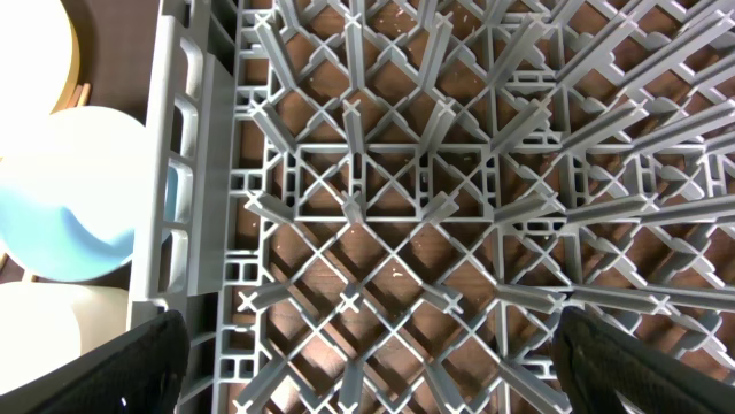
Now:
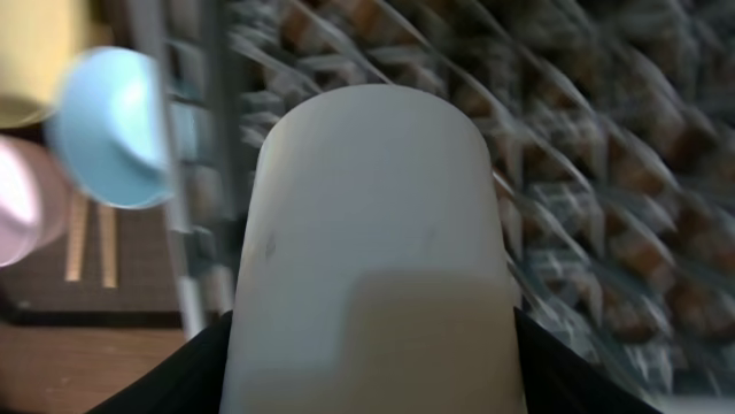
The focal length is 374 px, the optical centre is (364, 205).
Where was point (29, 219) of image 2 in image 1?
out of view
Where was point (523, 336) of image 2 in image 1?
on the gripper
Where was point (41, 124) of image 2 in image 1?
out of view
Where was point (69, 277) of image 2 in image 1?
out of view
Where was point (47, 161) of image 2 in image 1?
out of view
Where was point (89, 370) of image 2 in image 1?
out of view
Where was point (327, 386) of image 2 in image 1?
out of view
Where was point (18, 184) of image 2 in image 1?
out of view
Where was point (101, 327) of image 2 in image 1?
out of view
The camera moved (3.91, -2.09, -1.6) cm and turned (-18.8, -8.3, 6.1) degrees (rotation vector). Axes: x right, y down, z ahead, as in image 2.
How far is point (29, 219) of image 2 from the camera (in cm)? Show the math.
In image 1: out of view, so can't triangulate
Depth by eye ≈ 36.0 cm
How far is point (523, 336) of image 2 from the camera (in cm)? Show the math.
In image 1: it moves with the camera, so can't triangulate
Depth by eye ≈ 8.8 cm
